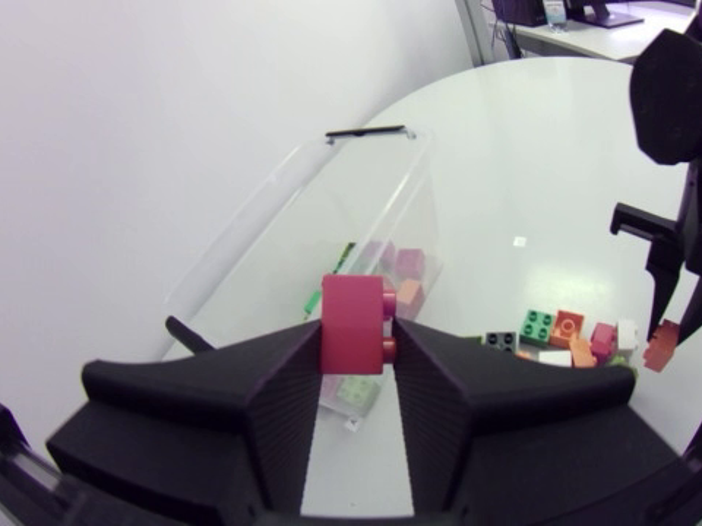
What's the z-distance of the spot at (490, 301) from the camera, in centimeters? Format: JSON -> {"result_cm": 35.3}
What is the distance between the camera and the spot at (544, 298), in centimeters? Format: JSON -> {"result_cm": 32.4}
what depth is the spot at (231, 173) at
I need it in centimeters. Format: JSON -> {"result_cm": 57.4}
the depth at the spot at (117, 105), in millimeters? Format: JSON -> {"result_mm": 381}
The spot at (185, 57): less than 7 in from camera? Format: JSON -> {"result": false}
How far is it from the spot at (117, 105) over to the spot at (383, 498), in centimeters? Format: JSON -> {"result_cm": 62.4}
